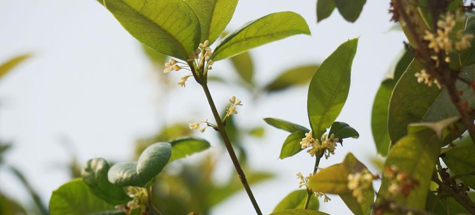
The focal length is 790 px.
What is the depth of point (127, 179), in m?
0.55
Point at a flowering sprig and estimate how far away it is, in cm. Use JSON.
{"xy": [318, 146], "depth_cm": 55.3}
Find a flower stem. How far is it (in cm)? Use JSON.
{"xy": [314, 171], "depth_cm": 54.9}
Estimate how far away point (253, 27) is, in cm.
58.4
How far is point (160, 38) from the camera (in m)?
0.55
